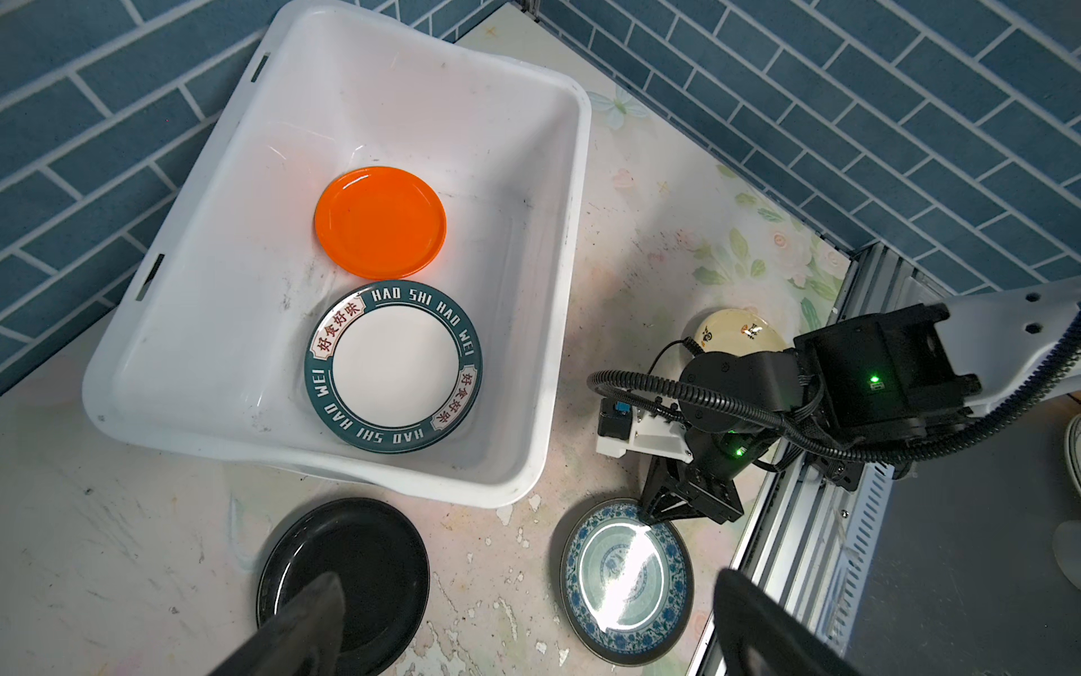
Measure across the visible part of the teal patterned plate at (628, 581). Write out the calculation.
Actual size ≈ 14.8 cm
Edges: (561, 582), (692, 582)
Apparent size = 692 − 561 = 131 px
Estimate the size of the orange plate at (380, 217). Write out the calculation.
Actual size ≈ 14.5 cm
Edges: (315, 223), (445, 223)
Apparent size = 445 − 315 = 130 px
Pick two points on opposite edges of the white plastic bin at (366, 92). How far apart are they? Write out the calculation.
Actual size ≈ 31.5 cm
Edges: (171, 210), (569, 283)
Apparent size = √((569 − 171)² + (283 − 210)²) = 405 px
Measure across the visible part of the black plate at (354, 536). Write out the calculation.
Actual size ≈ 15.1 cm
Edges: (281, 537), (419, 625)
Apparent size = √((419 − 281)² + (625 − 537)²) = 164 px
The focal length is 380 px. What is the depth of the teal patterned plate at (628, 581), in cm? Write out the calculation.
Distance = focal length × actual size / apparent size = 380 × 14.8 / 131 = 42.9 cm
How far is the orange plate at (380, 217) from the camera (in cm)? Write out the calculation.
Distance = focal length × actual size / apparent size = 380 × 14.5 / 130 = 42.4 cm
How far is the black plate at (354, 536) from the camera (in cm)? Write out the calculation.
Distance = focal length × actual size / apparent size = 380 × 15.1 / 164 = 35.0 cm
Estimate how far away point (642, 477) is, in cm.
45.1
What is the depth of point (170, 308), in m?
0.278
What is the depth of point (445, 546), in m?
0.394
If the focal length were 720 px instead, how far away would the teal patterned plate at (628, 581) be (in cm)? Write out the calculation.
Distance = focal length × actual size / apparent size = 720 × 14.8 / 131 = 81.3 cm
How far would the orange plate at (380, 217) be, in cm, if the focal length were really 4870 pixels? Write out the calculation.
Distance = focal length × actual size / apparent size = 4870 × 14.5 / 130 = 543.2 cm
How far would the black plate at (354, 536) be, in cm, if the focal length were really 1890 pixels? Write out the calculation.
Distance = focal length × actual size / apparent size = 1890 × 15.1 / 164 = 174.0 cm
